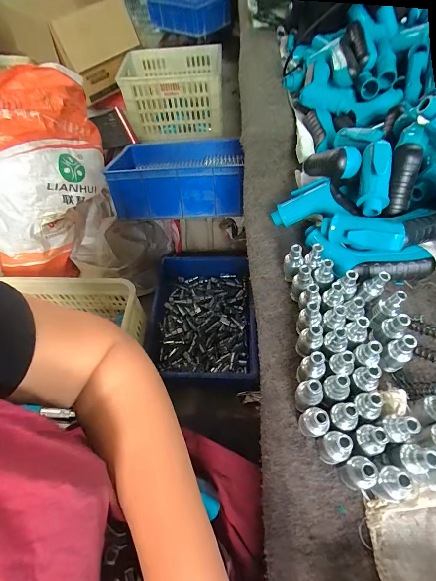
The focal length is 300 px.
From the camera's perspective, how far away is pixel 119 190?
2.554 ft

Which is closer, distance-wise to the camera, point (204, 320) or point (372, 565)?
point (372, 565)

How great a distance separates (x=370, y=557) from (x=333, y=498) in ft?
0.135

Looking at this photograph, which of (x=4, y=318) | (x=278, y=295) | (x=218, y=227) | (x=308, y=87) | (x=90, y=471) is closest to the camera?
(x=90, y=471)

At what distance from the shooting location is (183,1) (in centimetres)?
171.6

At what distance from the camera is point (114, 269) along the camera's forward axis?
0.867 metres

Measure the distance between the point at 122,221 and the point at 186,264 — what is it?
9.25 inches

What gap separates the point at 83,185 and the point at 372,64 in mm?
701

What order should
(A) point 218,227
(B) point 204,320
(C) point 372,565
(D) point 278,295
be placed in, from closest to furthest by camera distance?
(C) point 372,565 < (D) point 278,295 < (B) point 204,320 < (A) point 218,227

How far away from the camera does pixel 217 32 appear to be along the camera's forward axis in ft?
5.852

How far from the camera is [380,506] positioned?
0.774ft

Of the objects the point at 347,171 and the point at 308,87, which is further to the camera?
the point at 308,87

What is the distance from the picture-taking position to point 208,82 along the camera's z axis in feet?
4.594

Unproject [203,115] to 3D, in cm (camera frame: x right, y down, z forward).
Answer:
(-7.1, -88.6, 151.6)

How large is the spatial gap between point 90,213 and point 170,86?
866 millimetres

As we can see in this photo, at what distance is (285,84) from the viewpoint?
23.83 inches

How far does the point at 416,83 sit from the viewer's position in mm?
509

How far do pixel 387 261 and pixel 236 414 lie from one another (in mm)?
604

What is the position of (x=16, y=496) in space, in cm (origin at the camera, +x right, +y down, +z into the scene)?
(-9.9, 10.1, 14.7)

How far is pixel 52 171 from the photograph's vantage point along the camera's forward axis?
2.354 feet

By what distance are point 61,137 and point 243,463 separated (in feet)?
2.639

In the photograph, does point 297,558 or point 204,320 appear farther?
point 204,320

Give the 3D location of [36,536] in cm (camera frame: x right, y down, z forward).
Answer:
(-9.0, 12.2, 14.9)
